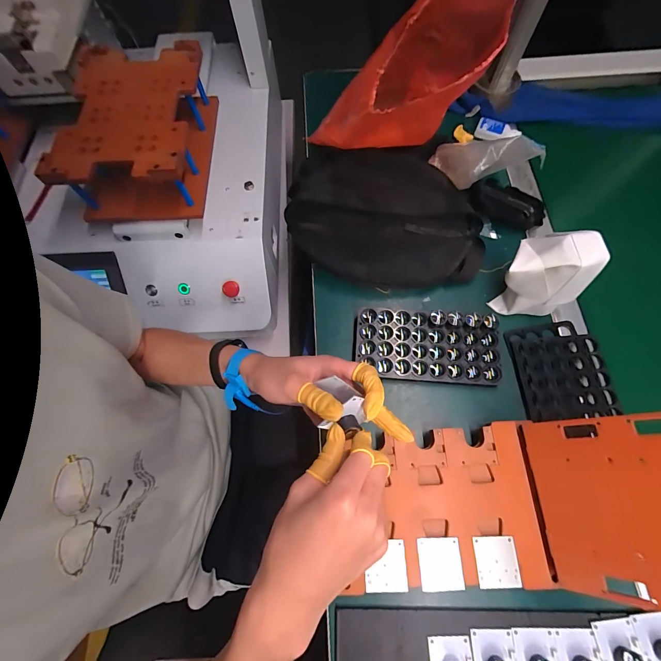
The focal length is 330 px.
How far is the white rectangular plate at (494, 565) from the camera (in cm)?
35.8
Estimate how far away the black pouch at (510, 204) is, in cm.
53.2
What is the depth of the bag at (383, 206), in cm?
52.4
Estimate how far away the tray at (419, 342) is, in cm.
45.9
